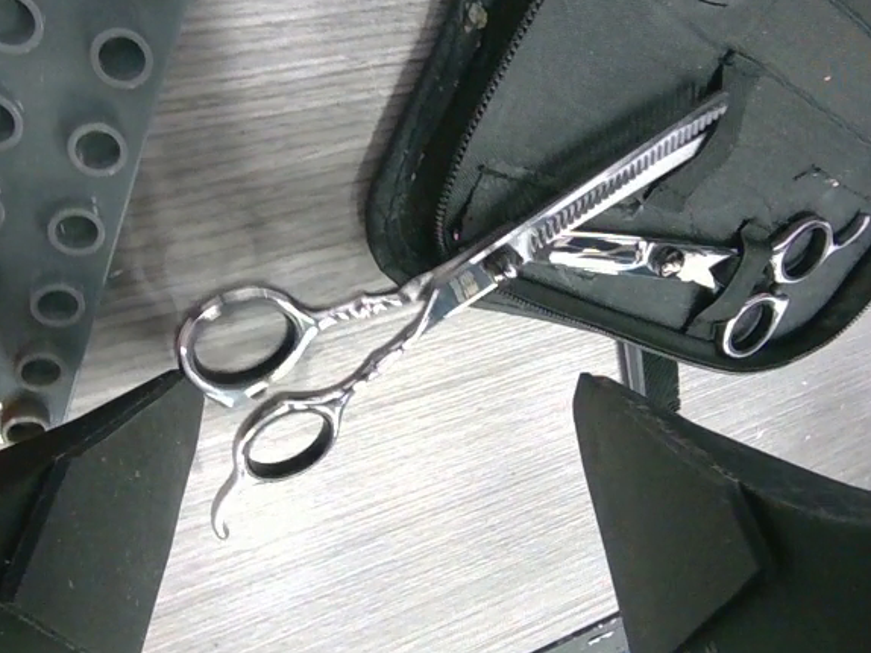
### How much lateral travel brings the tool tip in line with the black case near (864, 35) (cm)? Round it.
Right 13 cm.

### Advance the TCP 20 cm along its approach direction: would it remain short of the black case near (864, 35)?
No.

